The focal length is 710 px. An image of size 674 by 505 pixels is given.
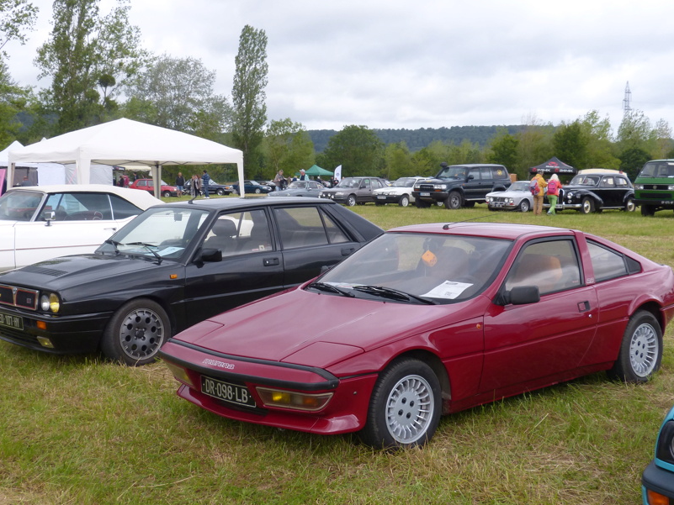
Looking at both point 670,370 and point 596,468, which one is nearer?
point 596,468

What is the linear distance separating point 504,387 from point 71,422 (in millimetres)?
2813

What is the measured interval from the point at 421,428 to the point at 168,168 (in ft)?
244

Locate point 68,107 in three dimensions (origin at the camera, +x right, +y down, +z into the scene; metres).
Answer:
(-18.16, -9.84, 47.57)

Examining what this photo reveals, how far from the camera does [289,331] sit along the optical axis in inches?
164

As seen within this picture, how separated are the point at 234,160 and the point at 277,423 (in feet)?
38.1

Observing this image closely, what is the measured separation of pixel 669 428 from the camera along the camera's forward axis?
2706 mm

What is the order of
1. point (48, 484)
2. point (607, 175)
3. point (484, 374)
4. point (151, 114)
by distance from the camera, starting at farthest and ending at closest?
point (151, 114), point (607, 175), point (484, 374), point (48, 484)

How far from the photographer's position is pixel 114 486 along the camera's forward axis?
362 cm

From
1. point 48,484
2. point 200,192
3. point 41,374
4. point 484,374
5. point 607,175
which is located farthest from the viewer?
point 200,192

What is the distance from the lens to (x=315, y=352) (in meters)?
3.82

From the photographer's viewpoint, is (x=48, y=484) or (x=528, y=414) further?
(x=528, y=414)

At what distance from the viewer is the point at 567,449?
4123mm

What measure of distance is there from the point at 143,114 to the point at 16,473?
66.5 meters

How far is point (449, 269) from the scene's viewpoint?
474 centimetres

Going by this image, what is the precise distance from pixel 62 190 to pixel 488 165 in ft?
74.9

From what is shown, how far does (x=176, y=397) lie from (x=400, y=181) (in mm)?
30240

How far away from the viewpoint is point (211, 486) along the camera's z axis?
3654mm

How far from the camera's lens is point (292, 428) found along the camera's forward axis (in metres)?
3.78

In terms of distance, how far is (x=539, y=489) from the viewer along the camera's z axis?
358 centimetres

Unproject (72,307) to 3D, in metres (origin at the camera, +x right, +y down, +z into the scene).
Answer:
(-2.09, 0.44, 5.53)

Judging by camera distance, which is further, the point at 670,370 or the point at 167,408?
the point at 670,370

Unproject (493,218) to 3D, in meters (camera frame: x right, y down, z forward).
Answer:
(4.86, -1.04, 22.06)
